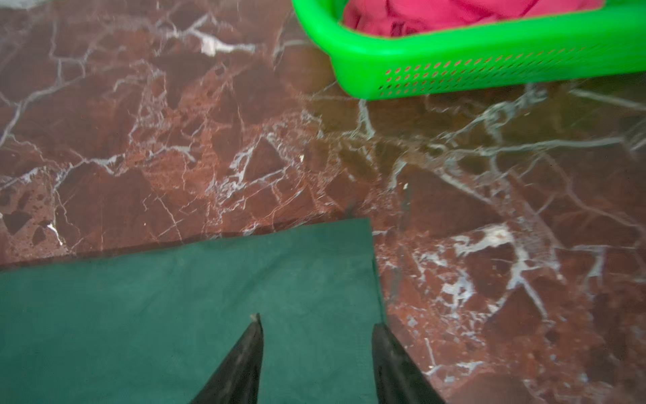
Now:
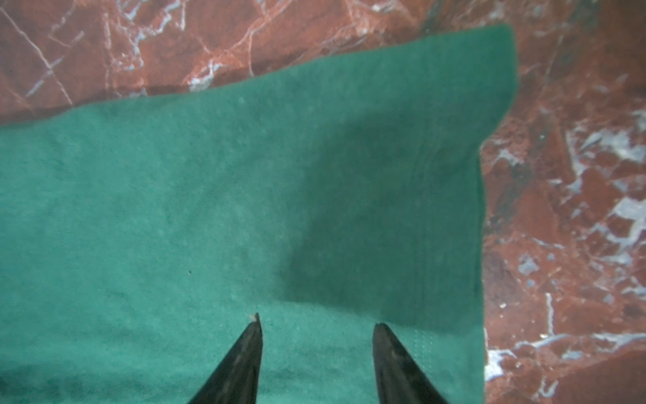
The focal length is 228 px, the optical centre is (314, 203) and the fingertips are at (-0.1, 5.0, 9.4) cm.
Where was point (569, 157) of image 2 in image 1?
[416, 264]
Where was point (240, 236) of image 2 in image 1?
[262, 309]
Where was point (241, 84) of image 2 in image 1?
[269, 234]
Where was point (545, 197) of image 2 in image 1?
[411, 283]
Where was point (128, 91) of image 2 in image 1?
[212, 234]
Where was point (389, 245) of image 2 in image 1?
[339, 312]
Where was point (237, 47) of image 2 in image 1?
[267, 216]
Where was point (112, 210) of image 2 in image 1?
[192, 295]
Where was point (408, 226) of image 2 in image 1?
[348, 300]
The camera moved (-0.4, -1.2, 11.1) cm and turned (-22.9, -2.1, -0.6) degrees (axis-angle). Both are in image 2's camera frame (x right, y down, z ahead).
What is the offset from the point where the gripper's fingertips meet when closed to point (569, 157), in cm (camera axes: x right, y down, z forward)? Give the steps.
In image 1: (416, 264)
Lens distortion: small
Corrected for the turn = (416, 264) rotated by (22.9, 2.1, 0.6) degrees = (423, 173)
Shift in x = 423 - 569 = -146 px
Pixels from centre = 423 - 314 = 109 px
Depth = (focal length · move right - pixels from centre · move ahead) / shift = (228 · (-0.4) - 109 · 11.1) / (-146) = (-91.2 - 1209.9) / (-146) = -1301.1 / (-146) = 8.9 cm
Right of the camera = (x - centre x) · depth / focal length = (569 - 314) · 8.9 / 228 = 10.0 cm
Down from the camera = (y - centre y) · depth / focal length = (157 - 203) · 8.9 / 228 = -1.8 cm
From the fingertips = (right, down, depth) - fingertips = (10.0, -1.8, 8.9) - (-0.1, 5.0, 9.4) = (10.1, -6.8, -0.5) cm
Between the fingers? no
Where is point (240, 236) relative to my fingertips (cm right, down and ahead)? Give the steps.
In image 1: (262, 309)
Lens distortion: small
Corrected for the turn = (262, 309) rotated by (22.9, 2.1, 0.6) degrees = (275, 210)
Shift in x = 275 - 240 = 35 px
Pixels from centre = 275 - 314 = -39 px
Depth = (focal length · move right - pixels from centre · move ahead) / shift = (228 · (-0.4) - (-39) · 11.1) / 35 = (-91.2 - (-432.9)) / 35 = 341.7 / 35 = 9.8 cm
Right of the camera = (x - centre x) · depth / focal length = (240 - 314) · 9.8 / 228 = -3.2 cm
Down from the camera = (y - centre y) · depth / focal length = (236 - 203) · 9.8 / 228 = 1.4 cm
From the fingertips = (right, down, depth) - fingertips = (-3.2, 1.4, 9.8) - (-0.1, 5.0, 9.4) = (-3.1, -3.6, 0.4) cm
Between the fingers? no
